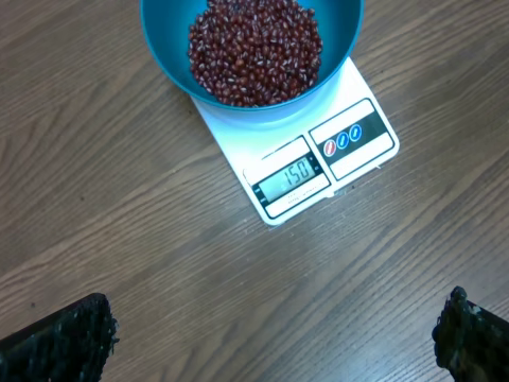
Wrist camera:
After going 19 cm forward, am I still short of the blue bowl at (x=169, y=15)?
yes
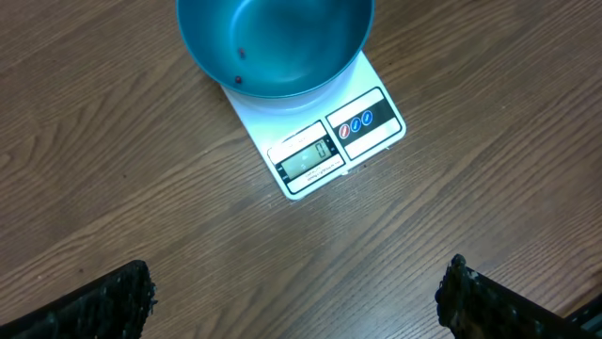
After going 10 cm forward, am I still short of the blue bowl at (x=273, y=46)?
yes
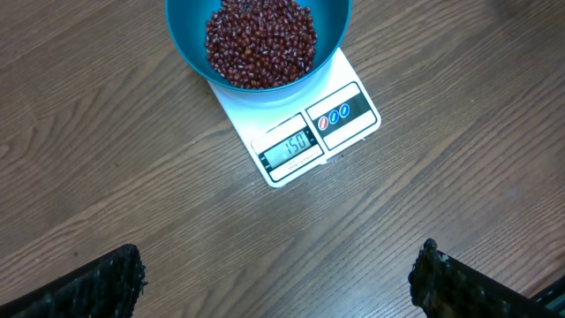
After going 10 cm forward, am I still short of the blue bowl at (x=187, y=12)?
yes
